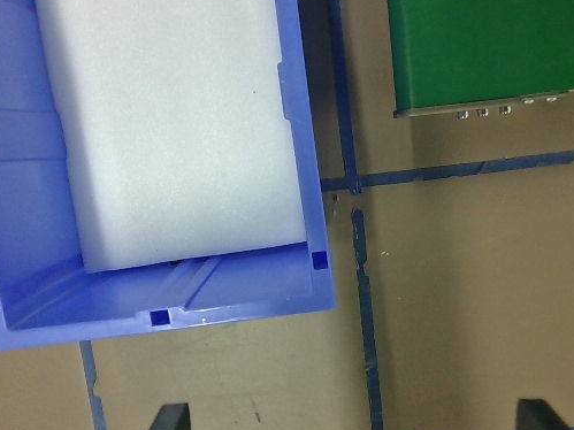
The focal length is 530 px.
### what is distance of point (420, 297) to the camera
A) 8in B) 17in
B) 17in

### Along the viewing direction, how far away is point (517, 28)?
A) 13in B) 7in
A) 13in

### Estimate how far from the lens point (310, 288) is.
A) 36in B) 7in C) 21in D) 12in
D) 12in

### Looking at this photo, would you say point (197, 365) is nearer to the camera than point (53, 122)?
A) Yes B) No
B) No

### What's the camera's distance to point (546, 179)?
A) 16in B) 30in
A) 16in

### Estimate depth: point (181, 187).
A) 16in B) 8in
A) 16in

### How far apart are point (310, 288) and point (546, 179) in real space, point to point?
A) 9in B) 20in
A) 9in

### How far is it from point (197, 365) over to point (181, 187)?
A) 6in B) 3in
A) 6in

